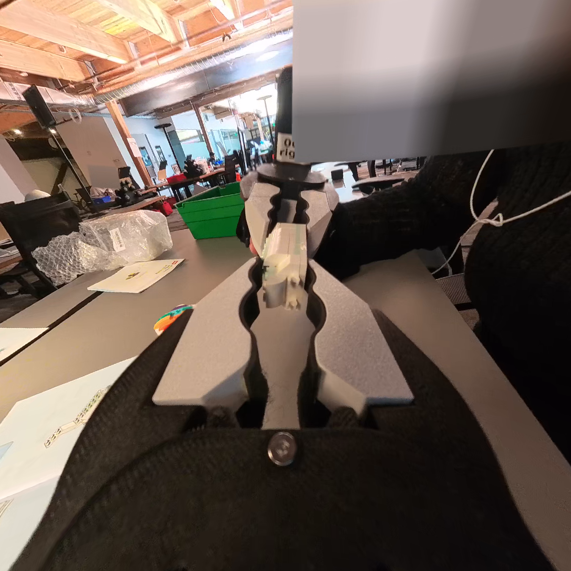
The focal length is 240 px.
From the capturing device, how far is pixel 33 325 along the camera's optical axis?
42.0 centimetres

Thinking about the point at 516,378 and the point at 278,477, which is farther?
the point at 516,378

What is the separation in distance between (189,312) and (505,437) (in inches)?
7.70

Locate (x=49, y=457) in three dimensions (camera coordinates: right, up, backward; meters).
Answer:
(-0.191, -0.140, -0.194)

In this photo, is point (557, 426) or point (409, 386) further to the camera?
point (557, 426)

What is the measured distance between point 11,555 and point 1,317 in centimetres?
370.7

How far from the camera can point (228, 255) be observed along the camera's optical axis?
510mm

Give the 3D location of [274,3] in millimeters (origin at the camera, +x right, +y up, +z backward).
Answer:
(-186, 4837, -4103)

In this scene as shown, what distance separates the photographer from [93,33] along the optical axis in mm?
4198

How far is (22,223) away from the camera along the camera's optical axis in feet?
4.99

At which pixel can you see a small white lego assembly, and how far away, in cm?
[284, 271], 12.2 cm

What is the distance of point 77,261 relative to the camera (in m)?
0.56

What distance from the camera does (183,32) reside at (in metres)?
4.55

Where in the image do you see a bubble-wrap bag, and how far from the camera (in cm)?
(102, 244), 58.5 cm

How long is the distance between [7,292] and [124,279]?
4.22 metres

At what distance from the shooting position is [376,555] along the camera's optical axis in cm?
3.8

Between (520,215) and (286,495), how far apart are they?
26.9cm

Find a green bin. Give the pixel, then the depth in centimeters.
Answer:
(213,219), 60.3 centimeters

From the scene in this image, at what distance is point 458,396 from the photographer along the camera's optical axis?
2.53 inches

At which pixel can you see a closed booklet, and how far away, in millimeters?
[139,275], 520 millimeters

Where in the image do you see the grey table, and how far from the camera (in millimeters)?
(92, 336), 345 millimeters

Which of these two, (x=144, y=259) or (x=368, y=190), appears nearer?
(x=144, y=259)
